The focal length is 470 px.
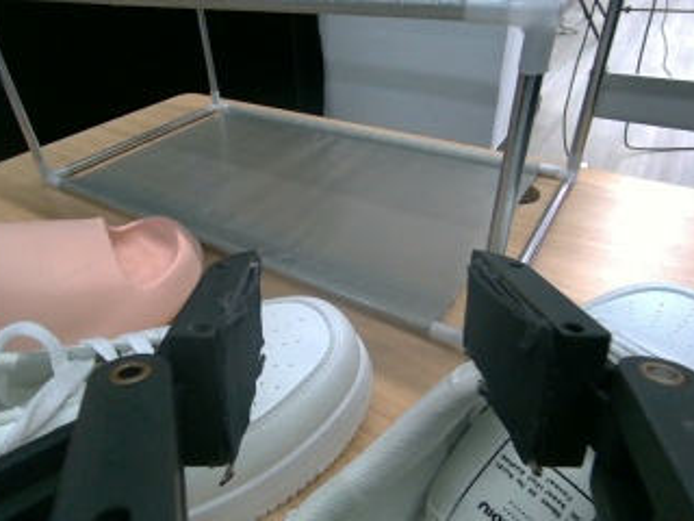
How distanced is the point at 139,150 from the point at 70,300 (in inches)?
13.30

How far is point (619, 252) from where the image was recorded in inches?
14.46

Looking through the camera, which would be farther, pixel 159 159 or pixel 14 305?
pixel 159 159

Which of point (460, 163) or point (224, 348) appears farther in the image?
point (460, 163)

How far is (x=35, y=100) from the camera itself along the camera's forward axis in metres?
1.07

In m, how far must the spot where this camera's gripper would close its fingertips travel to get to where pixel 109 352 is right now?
0.13

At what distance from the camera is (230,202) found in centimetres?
44.5

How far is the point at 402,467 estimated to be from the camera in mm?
152

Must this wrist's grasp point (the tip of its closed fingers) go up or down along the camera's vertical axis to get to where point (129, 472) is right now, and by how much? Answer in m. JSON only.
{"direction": "down", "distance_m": 0.016}

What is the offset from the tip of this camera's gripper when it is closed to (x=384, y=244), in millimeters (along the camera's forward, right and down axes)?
(269, 27, -19)

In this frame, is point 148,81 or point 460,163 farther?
point 148,81

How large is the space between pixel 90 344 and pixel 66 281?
0.333 feet

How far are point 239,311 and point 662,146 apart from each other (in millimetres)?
2354

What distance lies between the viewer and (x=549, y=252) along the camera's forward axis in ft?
1.21

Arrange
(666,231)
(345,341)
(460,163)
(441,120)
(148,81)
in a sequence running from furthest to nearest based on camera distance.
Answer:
1. (441,120)
2. (148,81)
3. (460,163)
4. (666,231)
5. (345,341)

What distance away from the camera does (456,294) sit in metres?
0.33

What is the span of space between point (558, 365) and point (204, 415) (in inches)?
2.16

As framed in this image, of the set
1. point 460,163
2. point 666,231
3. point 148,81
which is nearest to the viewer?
point 666,231

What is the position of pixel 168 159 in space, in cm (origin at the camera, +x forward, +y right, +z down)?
(52.9, -20.5, -11.6)

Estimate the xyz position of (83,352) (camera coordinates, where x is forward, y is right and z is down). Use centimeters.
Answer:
(18.4, -10.6, 3.7)

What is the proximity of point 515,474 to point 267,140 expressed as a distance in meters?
0.48

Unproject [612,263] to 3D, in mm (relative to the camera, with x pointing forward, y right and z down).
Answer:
(358, 197, 2)

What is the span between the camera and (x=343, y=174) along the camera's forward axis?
48.2 centimetres

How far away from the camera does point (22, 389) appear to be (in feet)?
0.61

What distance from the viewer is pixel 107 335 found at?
0.916 feet

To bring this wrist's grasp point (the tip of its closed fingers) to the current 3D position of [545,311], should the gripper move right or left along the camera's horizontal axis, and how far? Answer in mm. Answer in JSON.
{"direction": "right", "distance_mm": 29}

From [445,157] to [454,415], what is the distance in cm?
39.2
